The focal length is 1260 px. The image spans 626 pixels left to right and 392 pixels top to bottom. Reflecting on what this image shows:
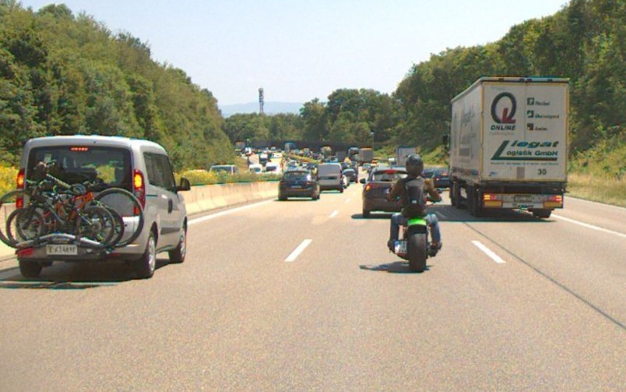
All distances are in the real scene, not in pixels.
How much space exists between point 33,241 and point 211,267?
3.87 m

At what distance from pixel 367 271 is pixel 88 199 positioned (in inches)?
172

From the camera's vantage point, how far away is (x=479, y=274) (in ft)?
57.2

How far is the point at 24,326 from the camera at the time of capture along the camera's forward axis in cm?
1193

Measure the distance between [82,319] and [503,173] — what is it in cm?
2443

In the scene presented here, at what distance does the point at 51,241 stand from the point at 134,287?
1173 mm

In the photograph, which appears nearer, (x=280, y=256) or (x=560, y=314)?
(x=560, y=314)

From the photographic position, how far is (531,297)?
14625 mm

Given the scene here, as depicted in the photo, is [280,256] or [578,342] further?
[280,256]

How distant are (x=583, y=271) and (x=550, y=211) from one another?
66.8ft

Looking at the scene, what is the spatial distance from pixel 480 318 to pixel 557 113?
2383 cm

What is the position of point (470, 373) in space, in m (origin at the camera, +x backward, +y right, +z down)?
(-9.16, 1.15, 1.24)

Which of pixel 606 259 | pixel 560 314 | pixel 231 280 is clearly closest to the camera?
pixel 560 314

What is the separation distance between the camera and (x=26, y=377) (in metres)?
9.08

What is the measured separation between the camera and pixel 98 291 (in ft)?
49.9

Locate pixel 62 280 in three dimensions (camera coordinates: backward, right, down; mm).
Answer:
(-16530, -3206, 1043)

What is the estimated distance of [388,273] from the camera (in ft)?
58.6

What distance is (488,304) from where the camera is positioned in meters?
13.8

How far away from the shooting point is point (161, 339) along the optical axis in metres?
11.1

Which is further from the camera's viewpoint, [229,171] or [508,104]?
[229,171]

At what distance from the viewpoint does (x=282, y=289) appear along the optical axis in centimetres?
1555

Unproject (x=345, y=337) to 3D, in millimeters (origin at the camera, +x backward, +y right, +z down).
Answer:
(-11207, 289, 1199)

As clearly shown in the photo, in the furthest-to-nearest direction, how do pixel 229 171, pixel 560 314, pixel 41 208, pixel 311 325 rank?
pixel 229 171, pixel 41 208, pixel 560 314, pixel 311 325
